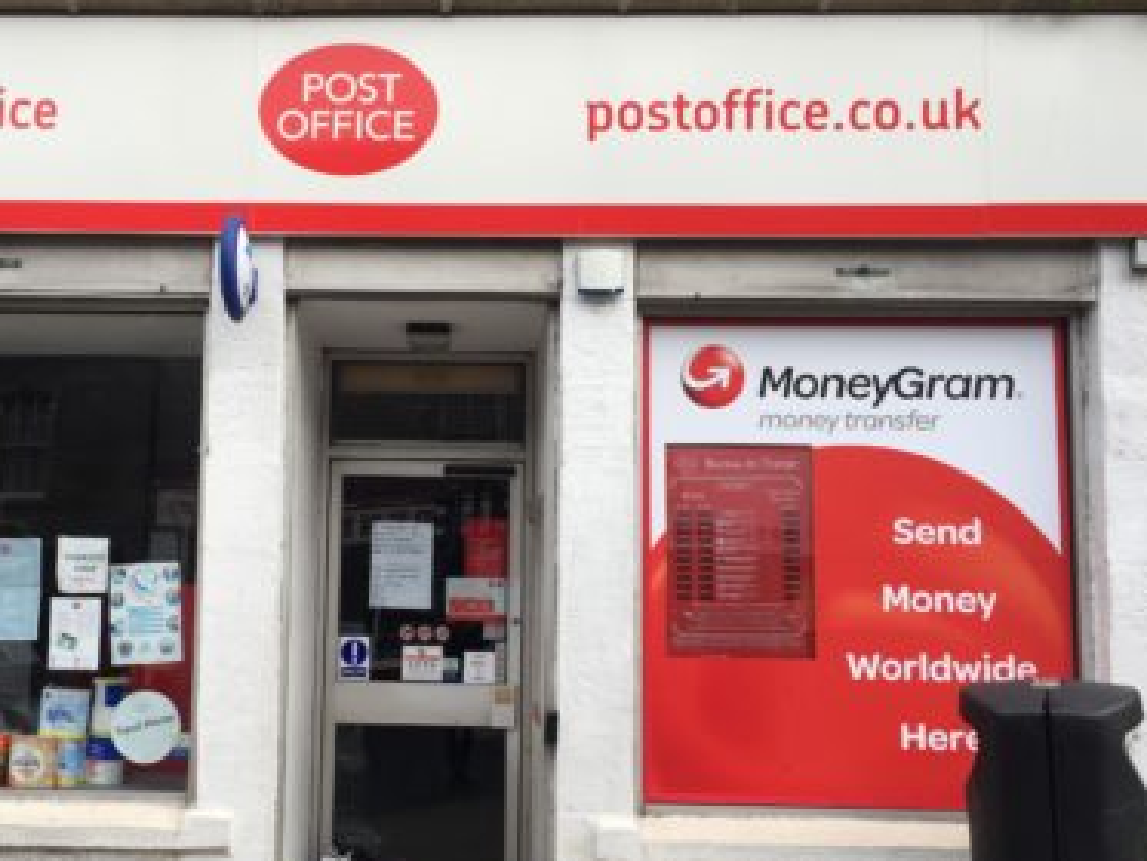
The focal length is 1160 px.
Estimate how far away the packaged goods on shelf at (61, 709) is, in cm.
536.7
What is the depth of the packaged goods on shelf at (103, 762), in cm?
529.3
